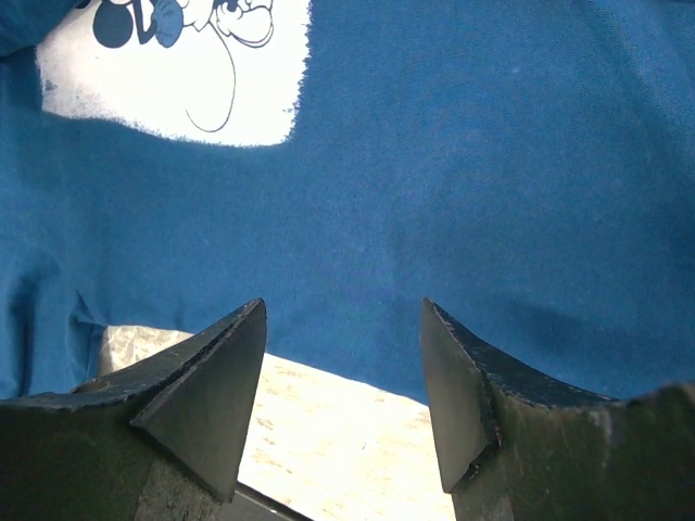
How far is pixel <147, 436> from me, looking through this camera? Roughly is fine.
7cm

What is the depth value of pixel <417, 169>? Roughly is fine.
20cm

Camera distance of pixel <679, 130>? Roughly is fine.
16cm

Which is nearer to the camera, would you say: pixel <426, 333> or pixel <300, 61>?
Pixel <426, 333>

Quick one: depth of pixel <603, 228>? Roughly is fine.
18cm

